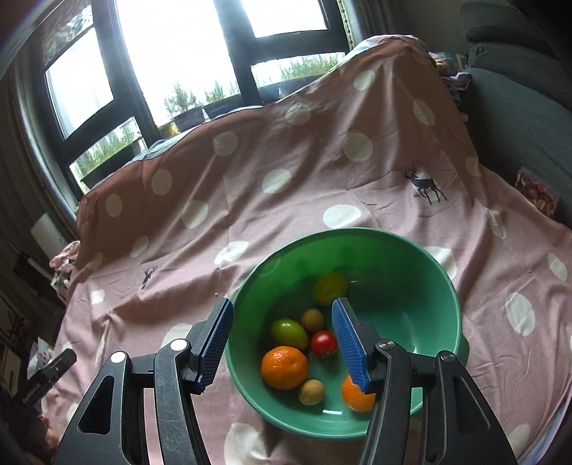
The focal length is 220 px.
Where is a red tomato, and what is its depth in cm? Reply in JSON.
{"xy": [324, 342], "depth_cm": 20.2}
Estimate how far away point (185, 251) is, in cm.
38.7
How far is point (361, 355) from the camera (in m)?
0.07
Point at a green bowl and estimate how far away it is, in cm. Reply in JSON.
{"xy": [422, 283], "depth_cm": 18.5}
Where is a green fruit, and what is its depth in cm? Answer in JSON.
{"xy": [289, 333], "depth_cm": 21.2}
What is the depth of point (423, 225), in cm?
30.5
